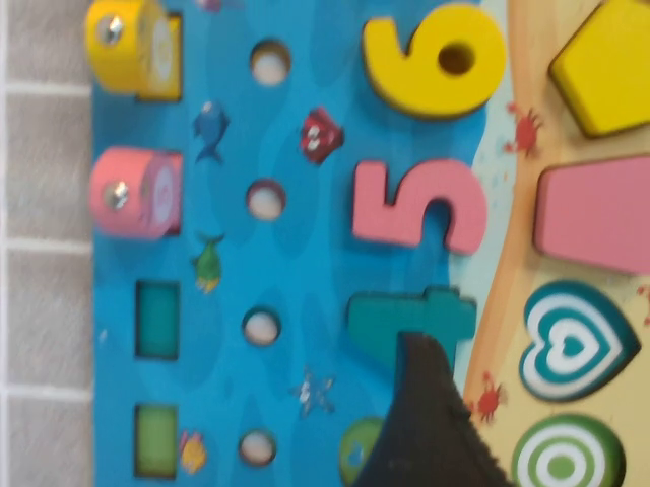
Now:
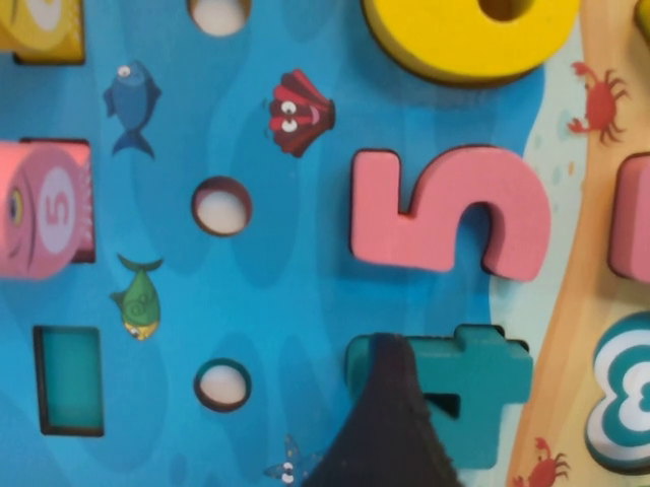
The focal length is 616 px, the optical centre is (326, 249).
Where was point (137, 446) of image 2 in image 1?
[200, 368]
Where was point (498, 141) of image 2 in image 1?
[454, 156]
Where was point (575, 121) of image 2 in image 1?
[508, 144]
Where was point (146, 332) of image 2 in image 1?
[211, 286]
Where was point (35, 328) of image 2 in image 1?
[137, 281]
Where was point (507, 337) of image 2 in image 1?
[461, 296]
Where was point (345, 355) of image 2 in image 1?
[348, 306]
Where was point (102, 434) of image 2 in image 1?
[176, 359]
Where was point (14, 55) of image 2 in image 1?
[136, 95]
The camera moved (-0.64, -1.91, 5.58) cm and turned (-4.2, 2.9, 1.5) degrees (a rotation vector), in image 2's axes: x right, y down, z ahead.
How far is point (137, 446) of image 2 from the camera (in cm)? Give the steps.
Match in image 1: (200, 368)
Lens distortion: small
With the camera's turn undone = (200, 368) rotated by (4.2, -2.9, -1.5) degrees = (171, 326)
Disparity in y = 326 − 446 = -120 px
Pixels from centre = 326 − 249 = 77 px
Depth = (focal length × move down − pixels from centre × move ahead) / disparity = (616 × (-1.91) − 77 × 5.58) / (-120) = (-1176.56 − 429.66) / (-120) = -1606.22 / (-120) = 13.4 cm
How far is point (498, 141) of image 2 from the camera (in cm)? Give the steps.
Match in image 1: (454, 156)
Lens distortion: small
With the camera's turn undone = (454, 156) rotated by (4.2, -2.9, -1.5) degrees = (420, 107)
Disparity in x = 420 − 498 = -78 px
Pixels from centre = 420 − 326 = 94 px
Depth = (focal length × move right − pixels from centre × move ahead) / disparity = (616 × (-0.64) − 94 × 5.58) / (-78) = (-394.24 − 524.52) / (-78) = -918.76 / (-78) = 11.8 cm
